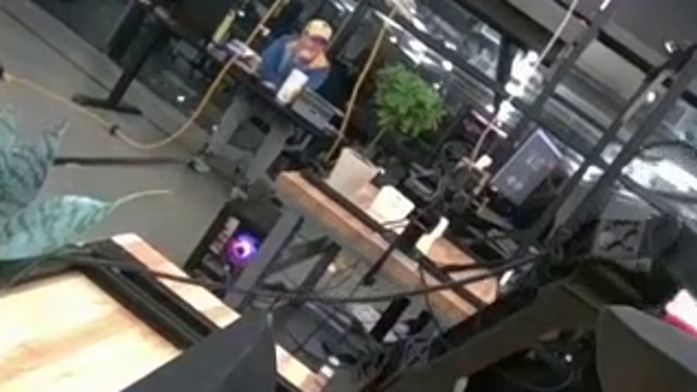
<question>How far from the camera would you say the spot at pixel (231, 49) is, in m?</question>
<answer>~4.25 metres</answer>
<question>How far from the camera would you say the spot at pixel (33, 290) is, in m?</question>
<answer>~0.73 metres</answer>
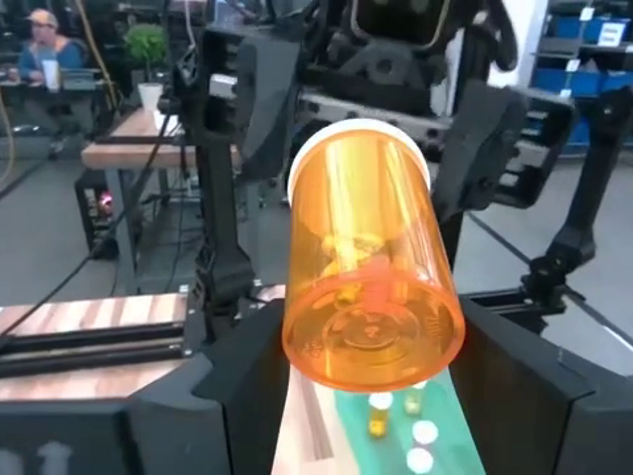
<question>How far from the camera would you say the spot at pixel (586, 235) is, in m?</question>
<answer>~0.74 metres</answer>
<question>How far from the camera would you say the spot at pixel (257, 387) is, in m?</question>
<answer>~0.07 metres</answer>
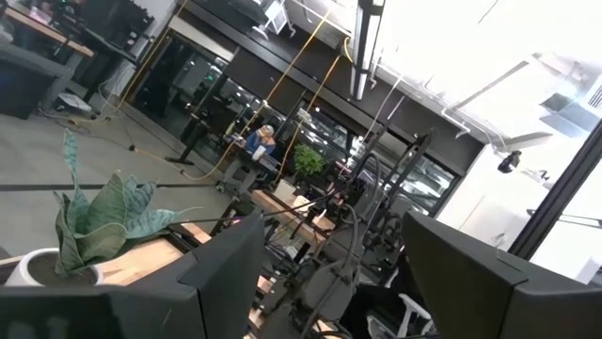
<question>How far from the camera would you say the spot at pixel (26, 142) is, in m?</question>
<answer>~2.53 metres</answer>
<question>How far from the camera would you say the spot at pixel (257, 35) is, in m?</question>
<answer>~4.81 metres</answer>
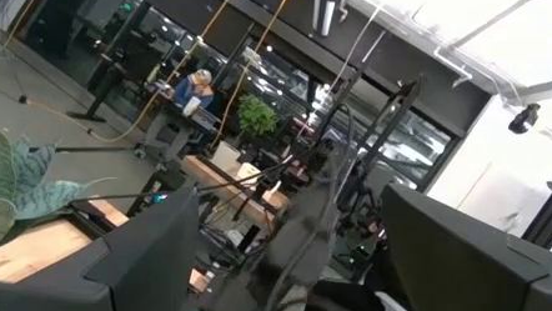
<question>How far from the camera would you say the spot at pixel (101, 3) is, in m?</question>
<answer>~4.57 metres</answer>
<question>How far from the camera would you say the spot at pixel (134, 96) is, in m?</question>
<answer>~4.58 metres</answer>
